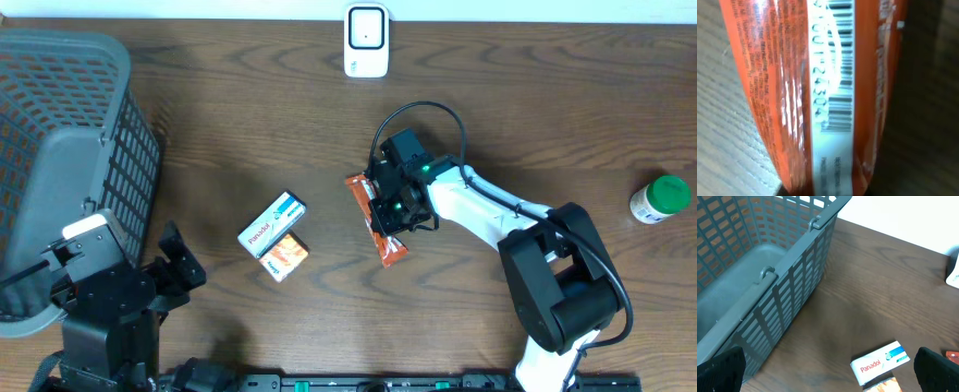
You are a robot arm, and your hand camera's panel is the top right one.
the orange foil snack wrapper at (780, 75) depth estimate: 6.5 cm
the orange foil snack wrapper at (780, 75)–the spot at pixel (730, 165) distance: 6.7 cm
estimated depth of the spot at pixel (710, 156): 11.5 cm
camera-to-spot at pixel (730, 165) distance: 11.3 cm
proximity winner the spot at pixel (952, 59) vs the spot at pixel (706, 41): the spot at pixel (952, 59)
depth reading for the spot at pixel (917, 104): 7.8 cm
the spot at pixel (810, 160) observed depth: 6.7 cm
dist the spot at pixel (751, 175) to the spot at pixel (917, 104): 7.4 cm
